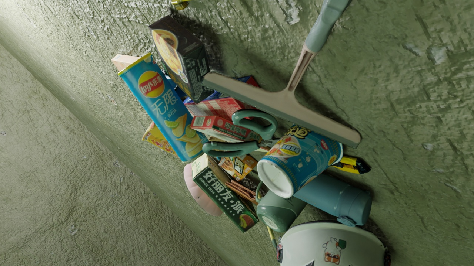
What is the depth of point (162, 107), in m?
0.614
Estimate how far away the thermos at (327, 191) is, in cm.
63.4
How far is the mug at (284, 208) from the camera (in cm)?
75.0
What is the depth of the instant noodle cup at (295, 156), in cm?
52.8
